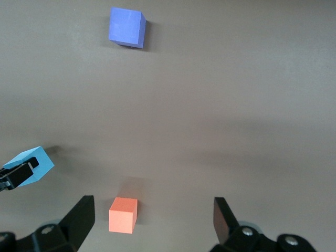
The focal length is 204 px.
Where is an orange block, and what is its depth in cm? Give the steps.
Position in the image: (124, 215)
Edges: (109, 214), (137, 216)
Apparent size = √((137 - 109)² + (216 - 214)²) = 28 px
Physical size ≈ 7.5 cm
Distance from the camera = focal length · physical size / apparent size = 204 · 7.5 / 28 = 54.6 cm
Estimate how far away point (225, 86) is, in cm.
47.0
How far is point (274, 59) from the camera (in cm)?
45.2
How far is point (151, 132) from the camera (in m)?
0.502
